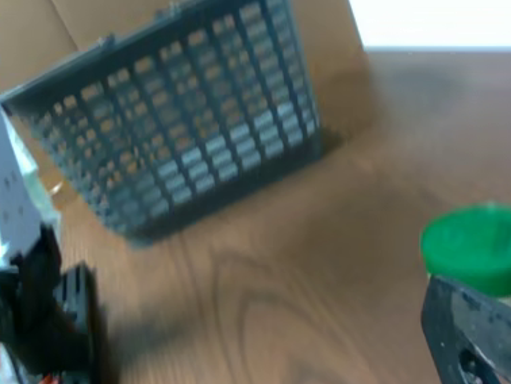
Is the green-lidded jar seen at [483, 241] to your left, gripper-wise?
No.
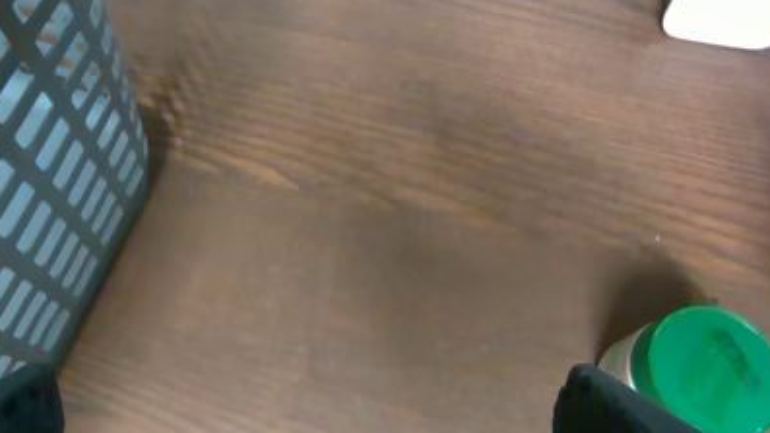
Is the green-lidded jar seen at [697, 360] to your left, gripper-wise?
No.
